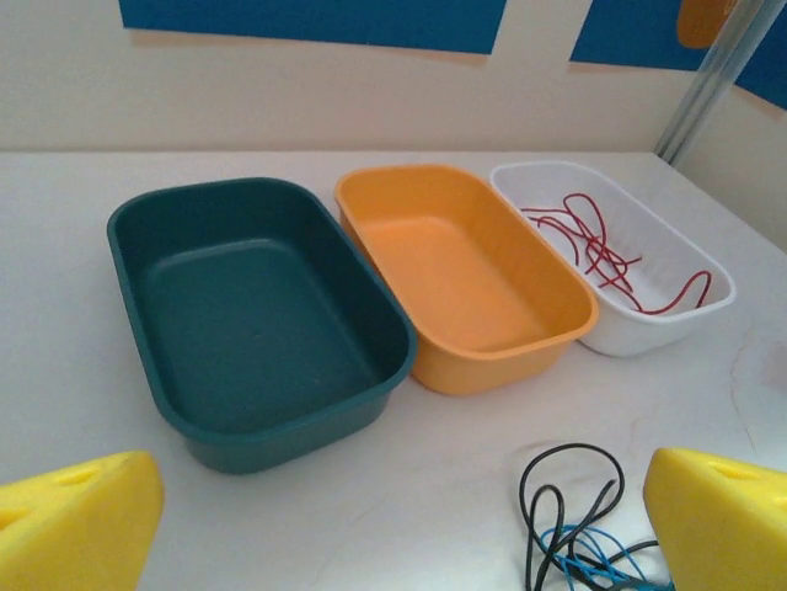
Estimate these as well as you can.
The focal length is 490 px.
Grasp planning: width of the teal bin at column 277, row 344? 16.2 cm.
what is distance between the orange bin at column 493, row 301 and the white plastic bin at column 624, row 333 11.5 cm.
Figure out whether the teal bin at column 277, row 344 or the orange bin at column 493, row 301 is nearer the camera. The teal bin.
